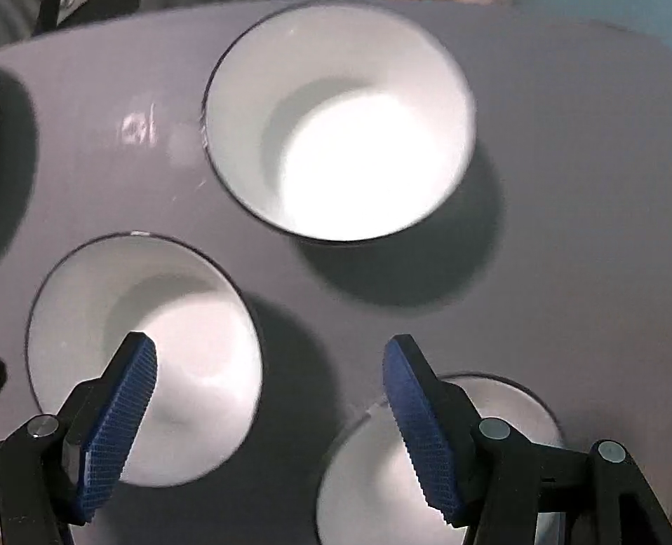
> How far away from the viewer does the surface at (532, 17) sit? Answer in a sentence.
From the viewpoint of this photo, the surface at (532, 17) is 0.22 m away.
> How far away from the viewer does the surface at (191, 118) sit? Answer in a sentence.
From the viewpoint of this photo, the surface at (191, 118) is 0.22 m away.
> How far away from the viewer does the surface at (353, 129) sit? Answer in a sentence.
From the viewpoint of this photo, the surface at (353, 129) is 0.19 m away.
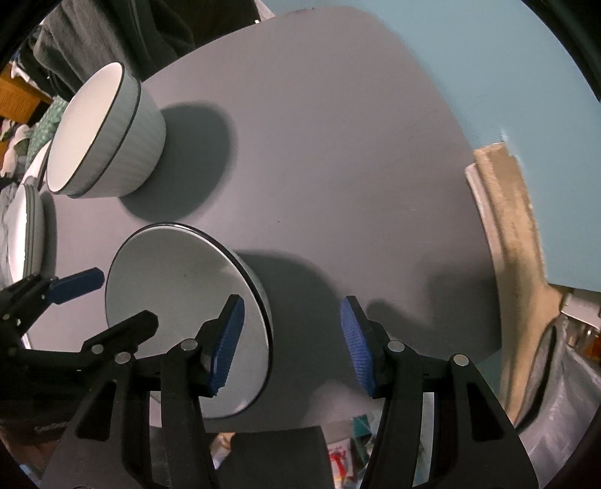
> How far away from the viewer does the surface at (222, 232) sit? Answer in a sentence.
From the viewpoint of this photo, the surface at (222, 232) is 0.16 m away.
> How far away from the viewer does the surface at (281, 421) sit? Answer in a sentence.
From the viewpoint of this photo, the surface at (281, 421) is 0.15 m away.
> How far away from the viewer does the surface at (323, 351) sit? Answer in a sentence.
From the viewpoint of this photo, the surface at (323, 351) is 0.15 m away.
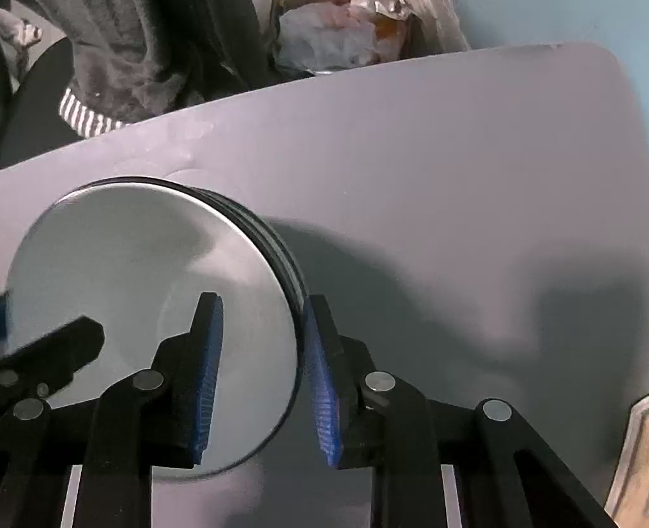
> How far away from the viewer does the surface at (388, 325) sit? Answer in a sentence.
From the viewpoint of this photo, the surface at (388, 325) is 0.23 m away.
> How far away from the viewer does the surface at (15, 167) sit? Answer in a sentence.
From the viewpoint of this photo, the surface at (15, 167) is 0.23 m away.
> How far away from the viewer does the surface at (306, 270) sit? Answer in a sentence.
From the viewpoint of this photo, the surface at (306, 270) is 0.23 m away.
